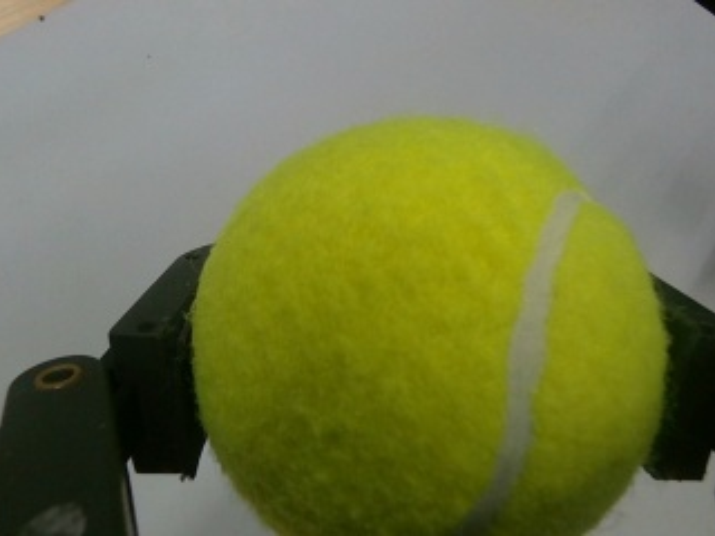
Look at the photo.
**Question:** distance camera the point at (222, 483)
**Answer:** The depth is 189 millimeters.

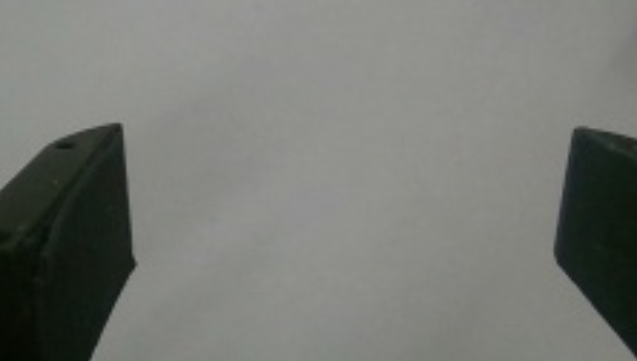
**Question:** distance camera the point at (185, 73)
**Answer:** The depth is 203 millimeters.

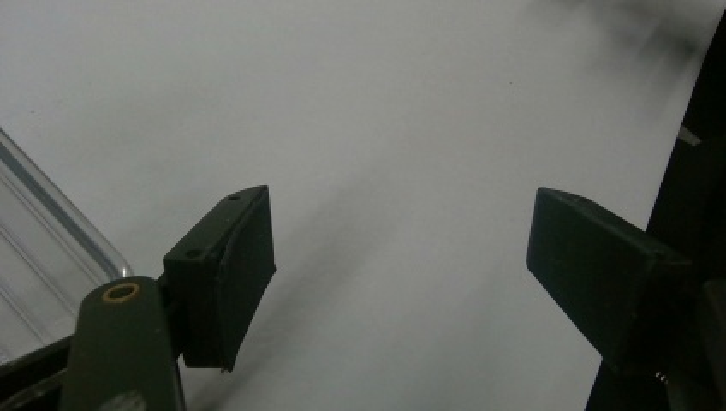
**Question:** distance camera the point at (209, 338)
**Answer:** The depth is 70 millimeters.

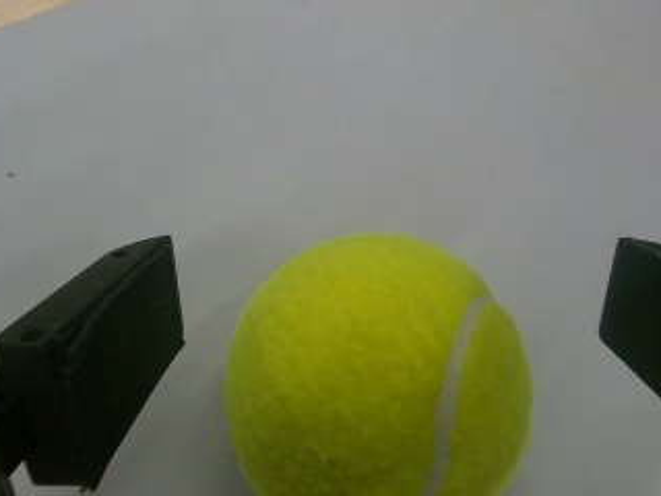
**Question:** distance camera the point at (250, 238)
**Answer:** The depth is 145 millimeters.

